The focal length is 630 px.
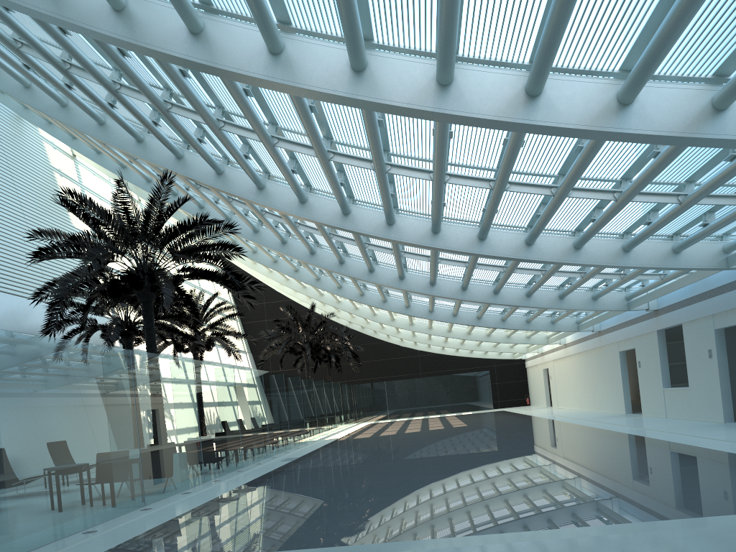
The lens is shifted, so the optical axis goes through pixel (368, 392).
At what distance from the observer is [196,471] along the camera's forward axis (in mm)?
12941

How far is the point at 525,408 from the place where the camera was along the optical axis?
38323mm

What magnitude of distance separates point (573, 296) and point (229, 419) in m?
10.6

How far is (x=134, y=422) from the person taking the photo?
1042cm

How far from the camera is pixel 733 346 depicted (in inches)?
629

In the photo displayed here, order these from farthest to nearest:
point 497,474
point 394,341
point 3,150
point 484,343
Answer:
point 394,341
point 484,343
point 3,150
point 497,474

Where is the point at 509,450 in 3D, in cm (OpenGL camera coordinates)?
(320, -131, -1421)

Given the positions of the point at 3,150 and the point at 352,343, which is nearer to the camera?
the point at 3,150

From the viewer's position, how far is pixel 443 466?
12.3m

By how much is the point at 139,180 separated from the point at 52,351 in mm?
13419

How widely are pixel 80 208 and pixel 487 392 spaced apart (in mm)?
32730

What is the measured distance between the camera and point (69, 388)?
8625 mm

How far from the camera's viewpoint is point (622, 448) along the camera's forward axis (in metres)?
12.4

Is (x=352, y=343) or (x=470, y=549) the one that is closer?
(x=470, y=549)

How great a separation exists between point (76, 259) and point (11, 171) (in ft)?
12.0

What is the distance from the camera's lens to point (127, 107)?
36.3ft

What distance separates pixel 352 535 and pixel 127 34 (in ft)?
20.3

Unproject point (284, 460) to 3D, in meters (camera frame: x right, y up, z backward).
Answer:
(-2.36, -1.91, -17.65)

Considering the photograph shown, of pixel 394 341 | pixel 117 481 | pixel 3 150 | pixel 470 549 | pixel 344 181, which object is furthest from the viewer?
pixel 394 341

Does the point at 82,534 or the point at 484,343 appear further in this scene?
the point at 484,343

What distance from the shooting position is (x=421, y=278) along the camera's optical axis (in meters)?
19.0

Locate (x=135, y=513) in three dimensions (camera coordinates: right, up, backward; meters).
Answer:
(-3.63, -1.89, -9.78)

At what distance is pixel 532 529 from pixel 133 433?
6.94 metres
